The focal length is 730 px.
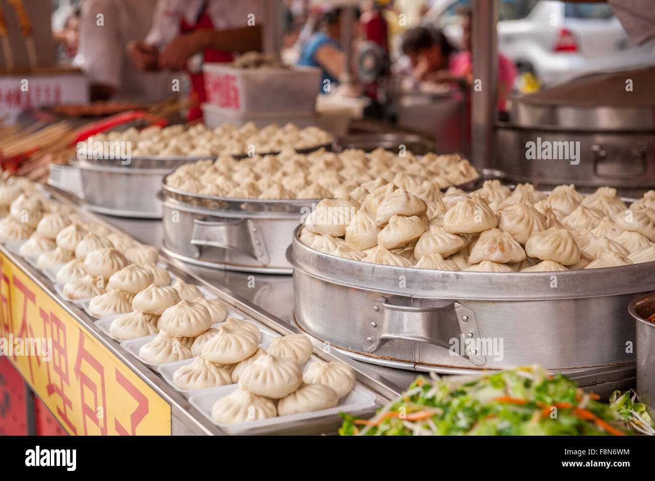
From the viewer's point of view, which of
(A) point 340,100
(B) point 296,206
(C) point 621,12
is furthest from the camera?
(A) point 340,100

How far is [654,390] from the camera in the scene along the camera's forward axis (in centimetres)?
136

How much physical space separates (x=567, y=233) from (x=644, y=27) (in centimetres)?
158

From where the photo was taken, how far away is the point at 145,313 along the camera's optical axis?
1.93 meters

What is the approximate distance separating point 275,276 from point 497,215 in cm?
95

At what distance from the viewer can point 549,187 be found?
3.26 meters

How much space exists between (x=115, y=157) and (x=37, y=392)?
3.80 feet

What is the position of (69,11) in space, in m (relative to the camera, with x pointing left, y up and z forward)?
(6.33, 5.63, 17.98)

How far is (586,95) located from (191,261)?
204 cm

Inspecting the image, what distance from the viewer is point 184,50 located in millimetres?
5281

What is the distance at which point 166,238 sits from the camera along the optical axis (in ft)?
9.14

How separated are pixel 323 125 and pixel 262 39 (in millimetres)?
1406

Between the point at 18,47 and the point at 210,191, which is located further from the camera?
the point at 18,47

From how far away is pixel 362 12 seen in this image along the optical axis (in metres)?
12.0

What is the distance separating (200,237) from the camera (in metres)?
2.43

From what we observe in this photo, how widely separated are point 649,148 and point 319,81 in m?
1.92

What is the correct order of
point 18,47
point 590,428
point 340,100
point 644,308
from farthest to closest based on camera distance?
point 18,47 > point 340,100 > point 644,308 > point 590,428

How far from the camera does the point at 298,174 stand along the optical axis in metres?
2.69

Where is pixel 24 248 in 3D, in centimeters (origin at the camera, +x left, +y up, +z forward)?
(111, -3, 268)

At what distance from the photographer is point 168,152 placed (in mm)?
3297

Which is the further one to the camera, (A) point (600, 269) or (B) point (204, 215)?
(B) point (204, 215)

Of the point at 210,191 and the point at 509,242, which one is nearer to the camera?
the point at 509,242
